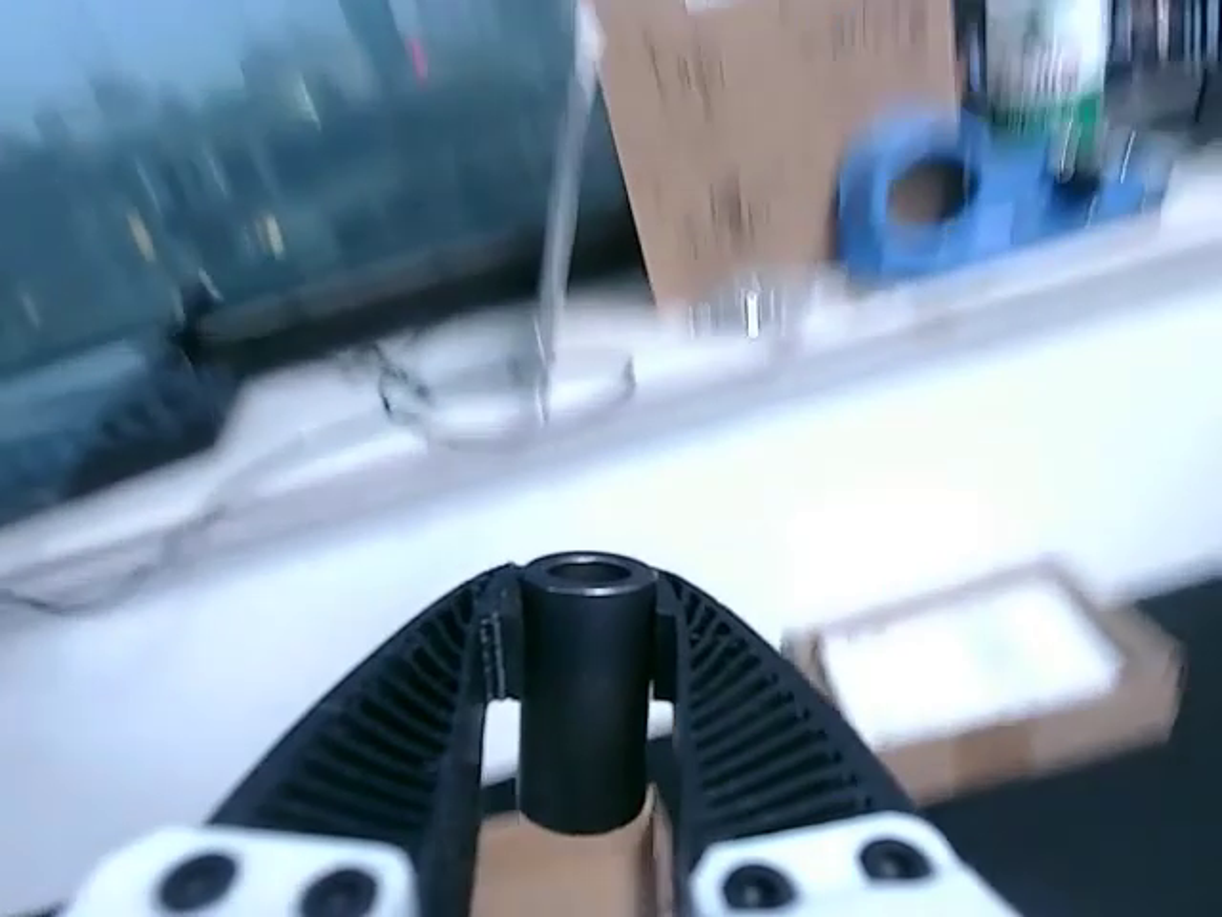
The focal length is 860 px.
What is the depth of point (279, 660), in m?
0.604
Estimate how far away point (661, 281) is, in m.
0.719
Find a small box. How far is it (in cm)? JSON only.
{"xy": [974, 669], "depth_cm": 53.2}
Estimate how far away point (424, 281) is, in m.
0.894
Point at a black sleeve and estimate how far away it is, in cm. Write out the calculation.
Position in the image: (583, 698)
Edge pixels: (588, 553), (588, 833)
Size in the image = 833 - 553 = 280 px
Real size ~ 4.1 cm
Depth = focal length * real size / size in the image = 860 * 4.1 / 280 = 12.6 cm
